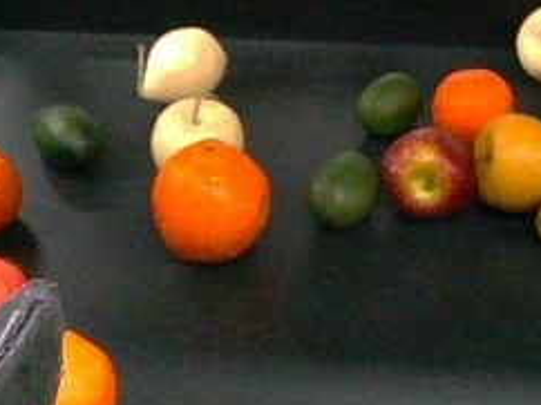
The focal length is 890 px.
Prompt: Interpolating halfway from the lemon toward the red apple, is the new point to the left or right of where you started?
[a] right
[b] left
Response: [b] left

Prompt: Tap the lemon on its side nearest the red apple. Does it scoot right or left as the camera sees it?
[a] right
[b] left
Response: [a] right

